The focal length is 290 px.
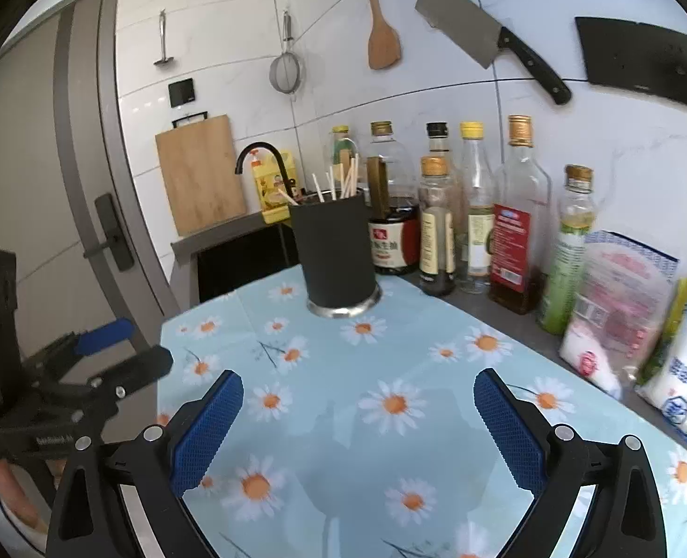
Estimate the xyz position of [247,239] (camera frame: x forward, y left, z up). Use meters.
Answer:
(0.910, 0.318, 0.130)

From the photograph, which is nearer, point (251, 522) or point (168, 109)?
point (251, 522)

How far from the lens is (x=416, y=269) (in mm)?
493

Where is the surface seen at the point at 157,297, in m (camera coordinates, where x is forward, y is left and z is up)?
(0.906, 0.689, -0.059)

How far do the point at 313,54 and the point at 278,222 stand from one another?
0.562 m

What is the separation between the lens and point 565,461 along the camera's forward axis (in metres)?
0.048

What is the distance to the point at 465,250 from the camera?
37.6 centimetres

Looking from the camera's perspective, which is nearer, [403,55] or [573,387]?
[573,387]

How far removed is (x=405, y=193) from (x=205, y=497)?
480mm

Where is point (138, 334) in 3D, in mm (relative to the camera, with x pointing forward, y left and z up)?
(907, 805, -204)

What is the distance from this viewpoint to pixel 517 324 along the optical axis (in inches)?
12.74

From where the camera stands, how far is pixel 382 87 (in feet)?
1.577

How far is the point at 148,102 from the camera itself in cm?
64.4

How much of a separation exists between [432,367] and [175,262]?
0.824m

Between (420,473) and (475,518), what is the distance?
0.063 m

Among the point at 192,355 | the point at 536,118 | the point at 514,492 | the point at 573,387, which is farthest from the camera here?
the point at 192,355

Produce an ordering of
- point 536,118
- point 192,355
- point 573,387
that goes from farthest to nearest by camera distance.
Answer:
point 192,355
point 536,118
point 573,387

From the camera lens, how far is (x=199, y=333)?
0.427 metres

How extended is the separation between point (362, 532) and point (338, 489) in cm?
4.4

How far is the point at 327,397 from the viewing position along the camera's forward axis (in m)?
0.283

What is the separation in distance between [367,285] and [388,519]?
1.012 ft

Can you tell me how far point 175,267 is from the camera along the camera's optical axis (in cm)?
76.5

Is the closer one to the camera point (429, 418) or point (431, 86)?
point (429, 418)
